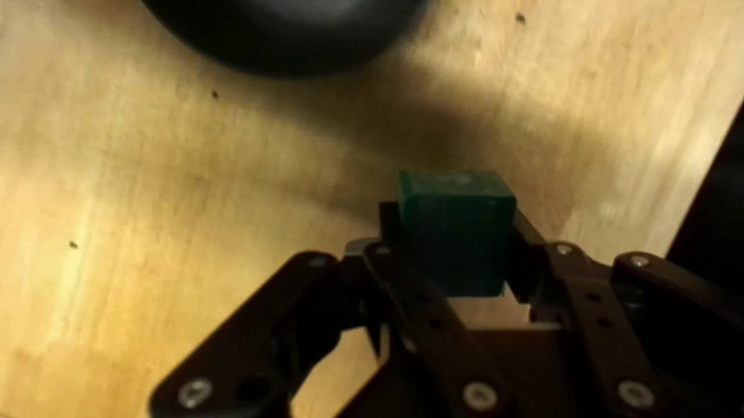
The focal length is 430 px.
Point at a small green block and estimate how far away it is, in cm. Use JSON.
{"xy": [456, 244], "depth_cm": 14.4}
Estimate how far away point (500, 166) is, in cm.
28.0
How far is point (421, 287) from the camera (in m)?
0.10
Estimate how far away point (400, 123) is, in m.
0.28
